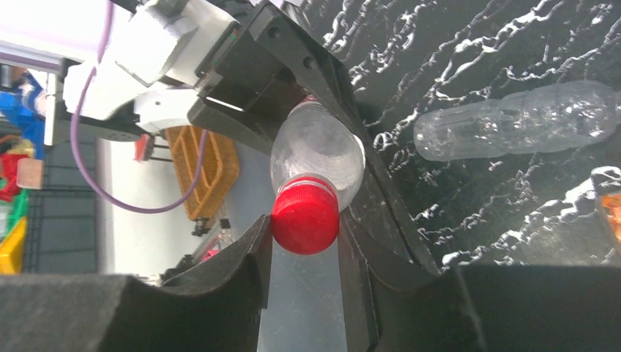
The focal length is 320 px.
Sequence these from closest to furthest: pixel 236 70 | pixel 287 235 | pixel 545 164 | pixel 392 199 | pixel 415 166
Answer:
pixel 287 235 → pixel 236 70 → pixel 545 164 → pixel 415 166 → pixel 392 199

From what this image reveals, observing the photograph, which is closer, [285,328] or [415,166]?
[415,166]

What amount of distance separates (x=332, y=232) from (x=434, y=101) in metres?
0.36

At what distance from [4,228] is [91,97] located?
2.41 meters

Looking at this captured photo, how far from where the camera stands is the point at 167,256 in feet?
7.81

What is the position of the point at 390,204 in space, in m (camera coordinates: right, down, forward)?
(0.121, 0.039, 0.483)

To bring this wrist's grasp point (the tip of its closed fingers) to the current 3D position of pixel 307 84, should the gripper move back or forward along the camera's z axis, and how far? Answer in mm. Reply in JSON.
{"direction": "forward", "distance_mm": 84}

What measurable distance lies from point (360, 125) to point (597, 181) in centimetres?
23.9

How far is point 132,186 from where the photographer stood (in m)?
2.44

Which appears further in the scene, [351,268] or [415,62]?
[415,62]

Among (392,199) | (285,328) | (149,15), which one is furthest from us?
(285,328)

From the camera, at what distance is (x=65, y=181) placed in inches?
94.23

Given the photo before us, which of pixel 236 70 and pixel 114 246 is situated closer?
pixel 236 70

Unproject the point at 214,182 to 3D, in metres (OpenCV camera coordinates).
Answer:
(-0.259, 0.008, 0.849)

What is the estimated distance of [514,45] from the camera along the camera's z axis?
0.36 meters

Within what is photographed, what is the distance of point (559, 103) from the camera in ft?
0.90

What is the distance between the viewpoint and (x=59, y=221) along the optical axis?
2.30 meters

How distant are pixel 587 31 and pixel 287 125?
0.32m

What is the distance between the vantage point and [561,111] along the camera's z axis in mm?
274

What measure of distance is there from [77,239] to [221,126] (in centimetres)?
269.0

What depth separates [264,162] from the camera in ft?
2.54

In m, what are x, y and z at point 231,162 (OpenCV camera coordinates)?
(-0.214, -0.045, 0.857)

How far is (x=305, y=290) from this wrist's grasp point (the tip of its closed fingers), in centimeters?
52.0

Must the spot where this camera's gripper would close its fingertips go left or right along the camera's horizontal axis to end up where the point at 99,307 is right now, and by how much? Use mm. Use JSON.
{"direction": "left", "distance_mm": 19}

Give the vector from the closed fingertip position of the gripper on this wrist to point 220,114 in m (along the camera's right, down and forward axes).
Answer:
(-0.066, -0.068, 0.089)

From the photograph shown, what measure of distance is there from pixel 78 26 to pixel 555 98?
29.77 inches

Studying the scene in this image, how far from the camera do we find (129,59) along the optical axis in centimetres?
18.1
